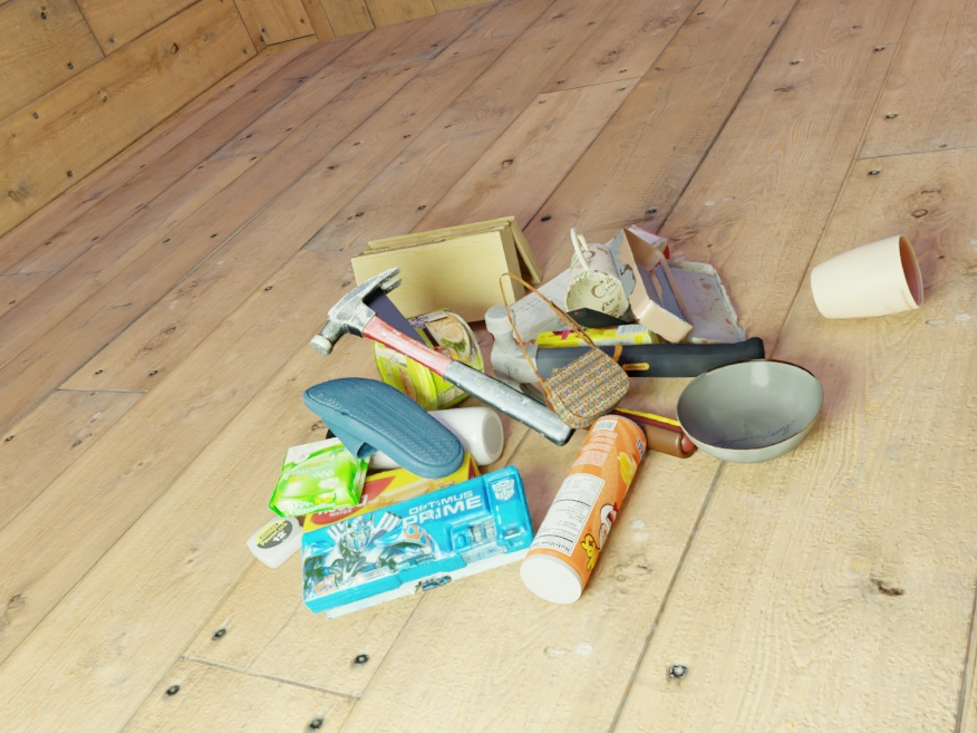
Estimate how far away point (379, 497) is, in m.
1.137
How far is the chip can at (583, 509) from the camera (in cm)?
103.5
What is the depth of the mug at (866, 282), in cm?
118.1
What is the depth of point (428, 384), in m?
1.258
